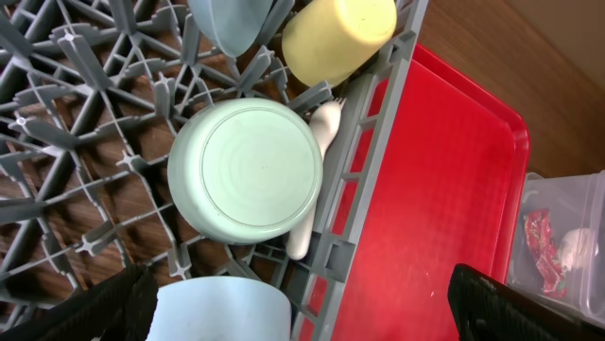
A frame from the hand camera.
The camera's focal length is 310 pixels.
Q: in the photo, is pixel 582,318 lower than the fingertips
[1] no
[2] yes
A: 2
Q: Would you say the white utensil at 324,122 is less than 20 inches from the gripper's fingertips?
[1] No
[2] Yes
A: 2
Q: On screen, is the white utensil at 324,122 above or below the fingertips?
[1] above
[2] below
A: 1
